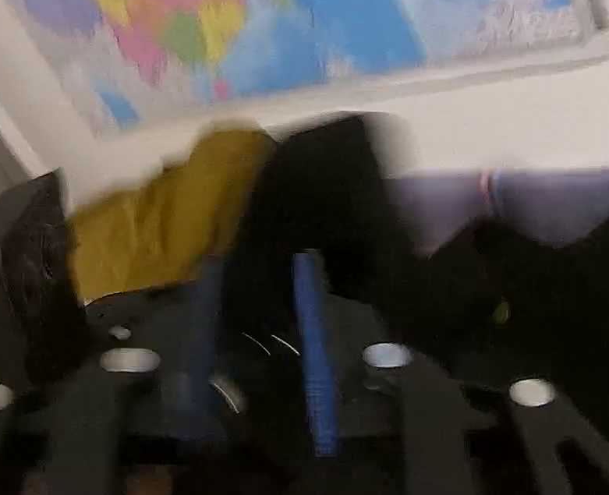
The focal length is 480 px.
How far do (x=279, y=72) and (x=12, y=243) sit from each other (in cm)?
39.2

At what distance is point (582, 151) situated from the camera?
33.2 centimetres

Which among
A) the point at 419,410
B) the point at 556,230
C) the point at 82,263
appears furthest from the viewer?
the point at 82,263

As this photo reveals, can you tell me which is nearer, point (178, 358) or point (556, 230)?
point (178, 358)

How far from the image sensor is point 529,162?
0.373 meters

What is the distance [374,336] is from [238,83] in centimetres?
48.0

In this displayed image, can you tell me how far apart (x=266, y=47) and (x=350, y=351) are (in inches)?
16.65

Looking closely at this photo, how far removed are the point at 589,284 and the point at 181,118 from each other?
1.896 ft

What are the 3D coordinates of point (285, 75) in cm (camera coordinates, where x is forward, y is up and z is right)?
(46.9, 17.6, -1.8)

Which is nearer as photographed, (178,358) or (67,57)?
(178,358)

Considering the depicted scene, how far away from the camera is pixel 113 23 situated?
0.578 m

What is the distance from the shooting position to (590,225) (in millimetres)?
349

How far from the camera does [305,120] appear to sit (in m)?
0.506

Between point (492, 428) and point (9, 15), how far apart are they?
107.6 centimetres

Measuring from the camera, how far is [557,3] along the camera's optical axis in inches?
10.13

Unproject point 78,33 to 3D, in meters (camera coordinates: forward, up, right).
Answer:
(0.661, 0.339, -0.369)

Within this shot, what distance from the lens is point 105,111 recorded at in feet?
2.695

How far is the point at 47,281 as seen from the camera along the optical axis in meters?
0.151

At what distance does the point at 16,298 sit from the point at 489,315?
0.280 metres

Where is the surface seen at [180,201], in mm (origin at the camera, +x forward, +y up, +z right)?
(506, 48, -134)

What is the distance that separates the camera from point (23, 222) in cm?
14.0

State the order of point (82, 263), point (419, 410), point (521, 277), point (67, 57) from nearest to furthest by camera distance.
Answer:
1. point (419, 410)
2. point (521, 277)
3. point (82, 263)
4. point (67, 57)

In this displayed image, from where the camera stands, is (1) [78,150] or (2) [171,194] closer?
(2) [171,194]
